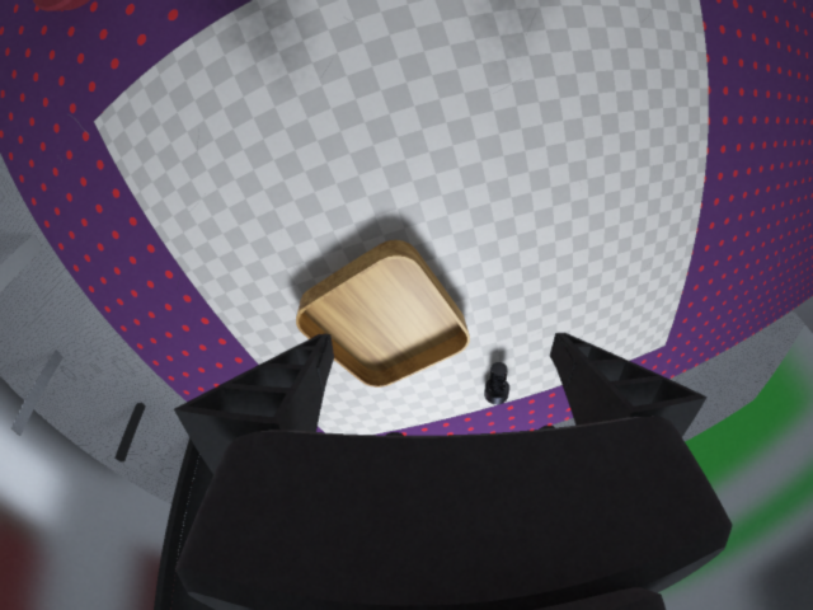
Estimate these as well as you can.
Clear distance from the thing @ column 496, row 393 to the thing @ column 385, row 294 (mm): 48
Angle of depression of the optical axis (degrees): 50
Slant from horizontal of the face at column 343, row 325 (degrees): 0
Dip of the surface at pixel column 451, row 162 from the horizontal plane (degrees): 0
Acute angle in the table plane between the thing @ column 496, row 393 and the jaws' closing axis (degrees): 83
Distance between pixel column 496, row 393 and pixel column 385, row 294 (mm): 148
